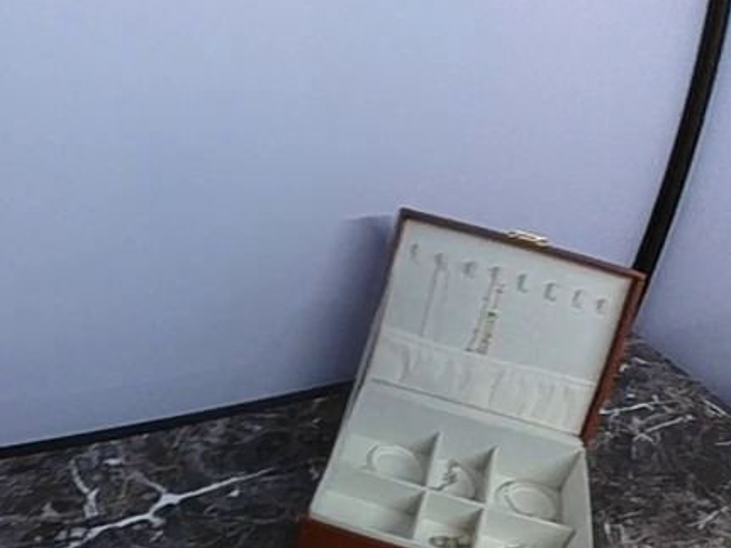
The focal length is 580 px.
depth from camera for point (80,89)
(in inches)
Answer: 14.9 in.
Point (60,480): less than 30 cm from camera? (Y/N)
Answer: N.
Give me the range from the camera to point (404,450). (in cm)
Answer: 54.6 cm.
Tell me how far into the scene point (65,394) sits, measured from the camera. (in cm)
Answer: 48.1 cm.
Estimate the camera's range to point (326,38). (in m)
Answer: 0.468 m.
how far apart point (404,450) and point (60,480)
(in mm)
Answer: 322 mm.
